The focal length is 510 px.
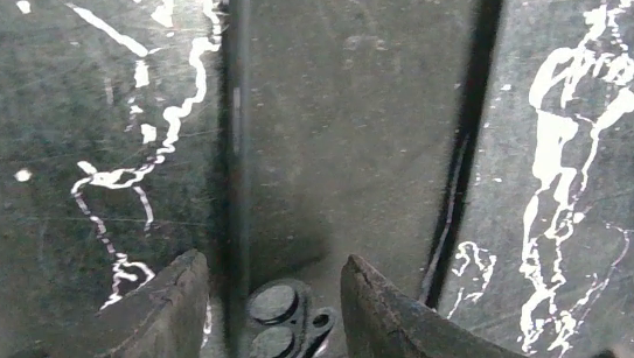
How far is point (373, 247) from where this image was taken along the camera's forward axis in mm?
171

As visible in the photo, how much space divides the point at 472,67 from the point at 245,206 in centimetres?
8.0

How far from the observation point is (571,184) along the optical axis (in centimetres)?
19.9

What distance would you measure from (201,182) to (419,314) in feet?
0.23

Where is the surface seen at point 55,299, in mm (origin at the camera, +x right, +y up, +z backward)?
(-73, -33, -133)

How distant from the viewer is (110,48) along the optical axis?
0.375 ft

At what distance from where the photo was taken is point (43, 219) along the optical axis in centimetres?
12.3

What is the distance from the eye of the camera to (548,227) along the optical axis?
204 millimetres

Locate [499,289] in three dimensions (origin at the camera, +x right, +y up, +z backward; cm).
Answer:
(7.4, -4.5, -20.8)

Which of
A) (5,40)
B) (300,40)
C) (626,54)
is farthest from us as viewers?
(626,54)

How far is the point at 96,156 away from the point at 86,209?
0.049 ft

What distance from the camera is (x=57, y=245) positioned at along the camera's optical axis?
12.7 centimetres

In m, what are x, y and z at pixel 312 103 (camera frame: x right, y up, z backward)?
(-0.002, 0.021, -0.141)

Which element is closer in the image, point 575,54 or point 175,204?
point 175,204

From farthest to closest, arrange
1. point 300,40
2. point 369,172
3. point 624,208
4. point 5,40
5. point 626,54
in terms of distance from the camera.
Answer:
point 624,208
point 626,54
point 369,172
point 300,40
point 5,40

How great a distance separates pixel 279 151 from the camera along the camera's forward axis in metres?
0.14

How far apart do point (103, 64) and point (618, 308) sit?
25.4cm

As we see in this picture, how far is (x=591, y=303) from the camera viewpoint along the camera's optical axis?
0.787 ft

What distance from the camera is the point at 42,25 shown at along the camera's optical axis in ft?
0.35

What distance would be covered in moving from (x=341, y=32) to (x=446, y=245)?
89 millimetres

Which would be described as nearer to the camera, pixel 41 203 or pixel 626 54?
pixel 41 203

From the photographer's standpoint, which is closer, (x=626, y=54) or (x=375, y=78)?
(x=375, y=78)

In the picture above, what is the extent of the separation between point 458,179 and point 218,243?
0.08 meters
